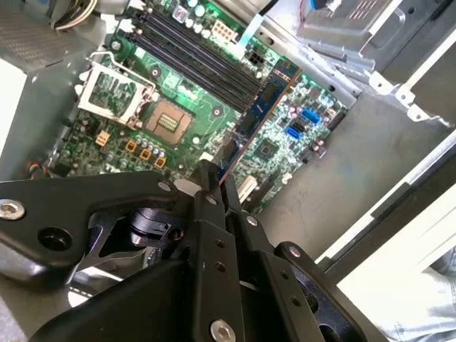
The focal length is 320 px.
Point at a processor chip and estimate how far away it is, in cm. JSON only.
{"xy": [168, 123], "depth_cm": 34.0}
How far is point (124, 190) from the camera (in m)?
0.10
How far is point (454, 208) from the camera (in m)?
0.44
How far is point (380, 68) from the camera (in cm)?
32.7
